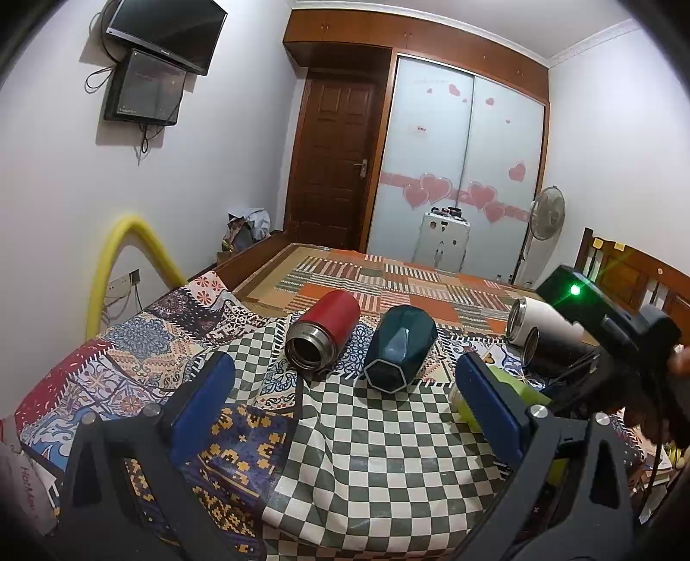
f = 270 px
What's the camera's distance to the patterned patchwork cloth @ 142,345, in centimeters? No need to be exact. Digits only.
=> 31
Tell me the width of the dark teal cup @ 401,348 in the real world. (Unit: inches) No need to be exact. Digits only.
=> 2
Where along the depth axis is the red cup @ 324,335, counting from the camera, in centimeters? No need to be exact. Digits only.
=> 26
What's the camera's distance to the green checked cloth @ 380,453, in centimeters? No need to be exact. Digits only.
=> 18
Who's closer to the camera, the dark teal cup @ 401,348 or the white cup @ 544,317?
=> dark teal cup
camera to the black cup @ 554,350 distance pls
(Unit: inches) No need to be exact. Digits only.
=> 11
